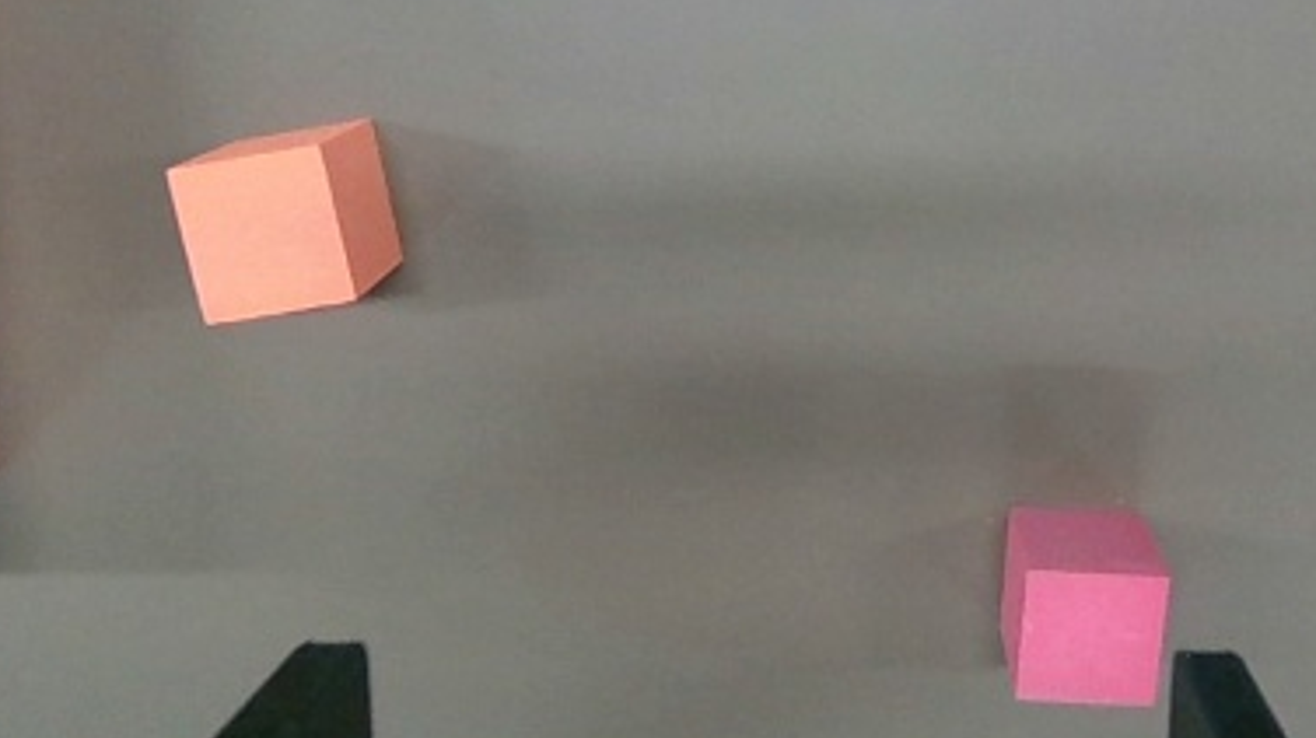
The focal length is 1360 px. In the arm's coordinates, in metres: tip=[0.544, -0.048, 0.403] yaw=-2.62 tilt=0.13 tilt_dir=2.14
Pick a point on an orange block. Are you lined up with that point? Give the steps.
Orange block: at (285, 215)
Spot straight below the gripper: (829, 104)
Gap right in the image ≈ -0.204 m
Gap up in the image ≈ -0.026 m
Image right, in the arm's axes = (cos(yaw), sin(yaw)) = (cos(-2.62), sin(-2.62)) = (-0.867, -0.498)
Image up, in the arm's axes = (-sin(yaw), cos(yaw)) = (0.498, -0.867)
Move = gap right × image right + gap up × image up = -0.204 × (-0.867, -0.498) + (-0.026) × (0.498, -0.867) = (0.164, 0.124) m
New position = tip + move = (0.544, -0.048) + (0.164, 0.124) = (0.708, 0.076) m
Length of the move = √(0.164² + 0.124²) = 0.206 m
Lined up (within 0.02 m)? 0.206 ≥ 0.02, so no
